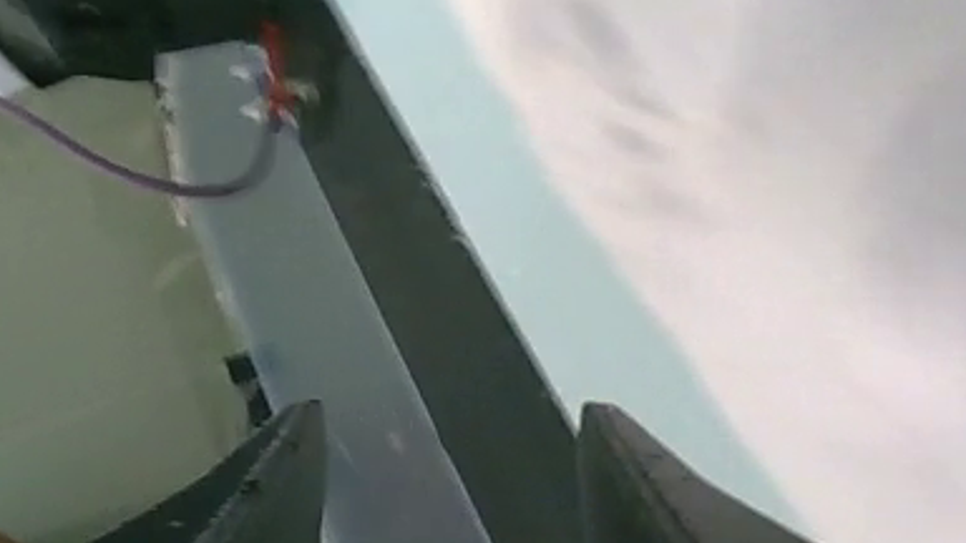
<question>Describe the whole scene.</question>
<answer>Two dark gripper fingers point up from the bottom of the photo, with a long grey strip running diagonally behind them. A purple cord curves across from the left to a small red piece near the top of the strip, beside a pale green surface. On the right, past a dark gap, there is a pale blue band and a blurry whitish area.</answer>
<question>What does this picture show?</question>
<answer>It is a blurry close view of two dark gripper fingers in front of a long grey strip, with a purple cord, a small red piece and pale surfaces around it.</answer>
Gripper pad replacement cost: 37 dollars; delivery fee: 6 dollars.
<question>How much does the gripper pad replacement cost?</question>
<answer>The gripper pad replacement costs 37 dollars.</answer>
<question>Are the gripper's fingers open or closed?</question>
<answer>The gripper's fingers are open.</answer>
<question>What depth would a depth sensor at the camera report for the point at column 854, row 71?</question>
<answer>Approximately 6.9 inches.</answer>
